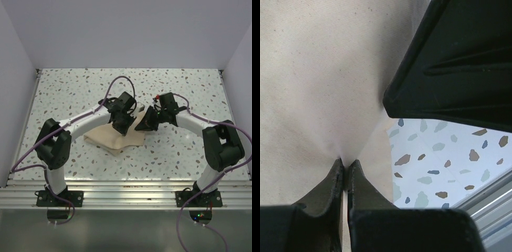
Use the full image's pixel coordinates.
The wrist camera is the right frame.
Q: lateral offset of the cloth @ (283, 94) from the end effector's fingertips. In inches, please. left: 1.6 in
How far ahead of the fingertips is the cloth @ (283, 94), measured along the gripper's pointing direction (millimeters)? 22 mm
